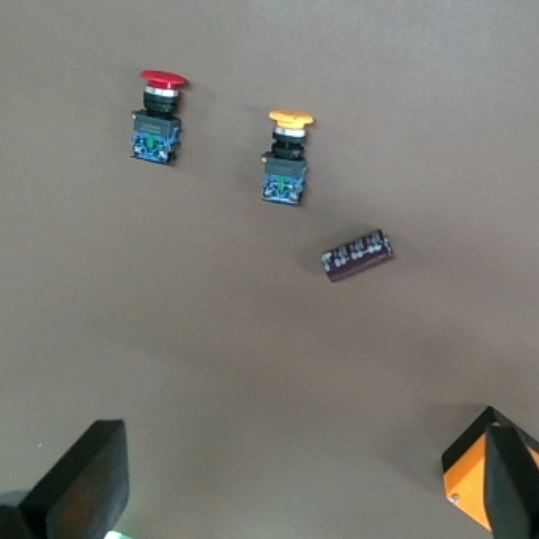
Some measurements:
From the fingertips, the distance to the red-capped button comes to 43.2 centimeters.
